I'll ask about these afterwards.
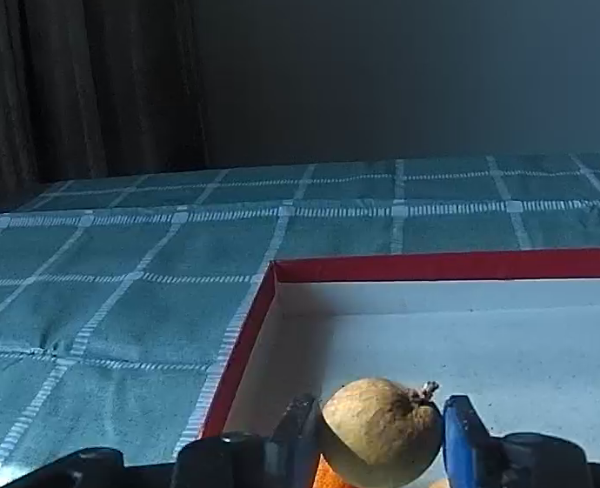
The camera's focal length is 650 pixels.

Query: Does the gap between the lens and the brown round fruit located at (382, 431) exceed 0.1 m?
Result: Yes.
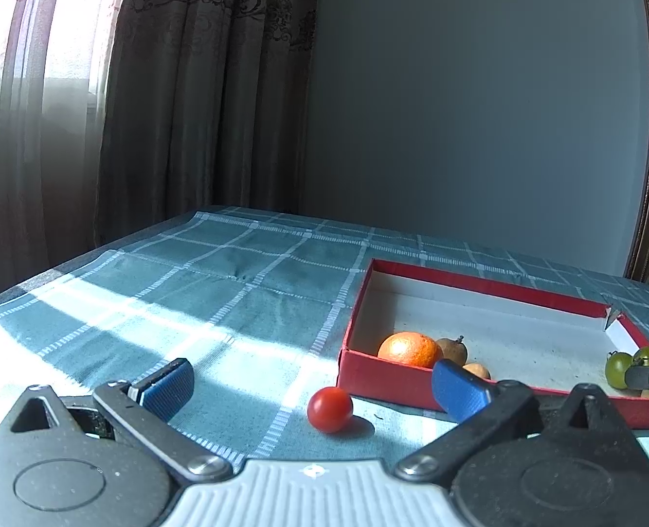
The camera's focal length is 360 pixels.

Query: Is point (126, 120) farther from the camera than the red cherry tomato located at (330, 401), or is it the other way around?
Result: point (126, 120)
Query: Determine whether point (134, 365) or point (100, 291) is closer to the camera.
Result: point (134, 365)
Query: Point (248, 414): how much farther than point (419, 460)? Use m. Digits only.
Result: 0.135
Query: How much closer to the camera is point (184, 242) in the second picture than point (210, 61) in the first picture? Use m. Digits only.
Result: 0.837
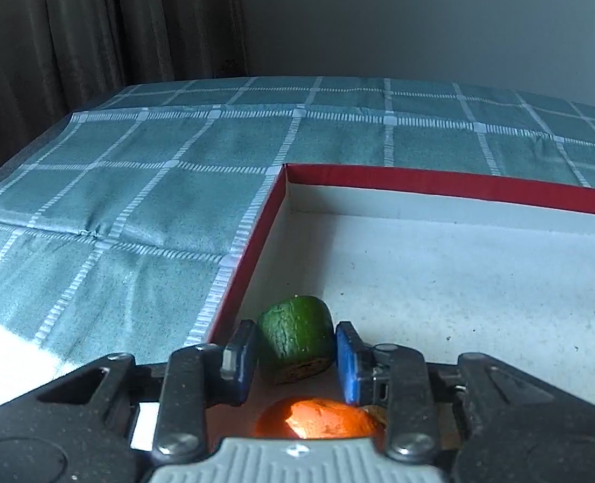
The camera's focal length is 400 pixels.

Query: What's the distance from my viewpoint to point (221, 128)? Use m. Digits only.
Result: 0.374
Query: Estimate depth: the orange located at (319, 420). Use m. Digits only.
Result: 0.110
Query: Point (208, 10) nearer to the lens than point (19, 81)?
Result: No.
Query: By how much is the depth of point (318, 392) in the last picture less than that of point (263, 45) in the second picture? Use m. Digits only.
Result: 0.883
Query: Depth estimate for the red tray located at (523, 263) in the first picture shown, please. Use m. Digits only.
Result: 0.342
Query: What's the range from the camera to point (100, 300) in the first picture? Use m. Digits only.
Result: 0.408
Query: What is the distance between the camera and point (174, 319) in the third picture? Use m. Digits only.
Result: 0.197
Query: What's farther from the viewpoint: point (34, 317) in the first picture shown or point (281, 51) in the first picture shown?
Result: point (281, 51) in the first picture shown
